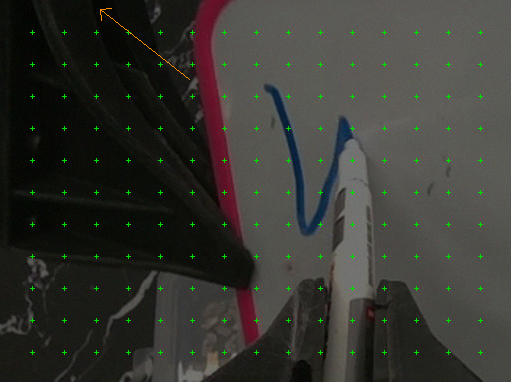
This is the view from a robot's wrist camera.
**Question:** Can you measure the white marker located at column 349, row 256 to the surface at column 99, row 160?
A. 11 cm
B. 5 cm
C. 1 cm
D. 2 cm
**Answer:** A.

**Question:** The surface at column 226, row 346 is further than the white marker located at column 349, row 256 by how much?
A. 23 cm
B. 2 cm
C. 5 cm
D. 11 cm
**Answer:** A.

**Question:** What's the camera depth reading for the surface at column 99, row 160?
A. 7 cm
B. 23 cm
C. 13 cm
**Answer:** B.

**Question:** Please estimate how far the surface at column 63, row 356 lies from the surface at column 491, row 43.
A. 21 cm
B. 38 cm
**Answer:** B.

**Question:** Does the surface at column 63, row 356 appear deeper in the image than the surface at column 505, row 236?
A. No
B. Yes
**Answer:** B.

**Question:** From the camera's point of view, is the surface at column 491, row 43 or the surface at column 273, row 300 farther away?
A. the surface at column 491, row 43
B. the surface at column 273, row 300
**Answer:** B.

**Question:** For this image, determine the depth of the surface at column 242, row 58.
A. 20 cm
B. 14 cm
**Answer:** A.

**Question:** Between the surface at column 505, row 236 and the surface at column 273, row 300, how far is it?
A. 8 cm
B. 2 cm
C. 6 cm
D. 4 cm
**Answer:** A.

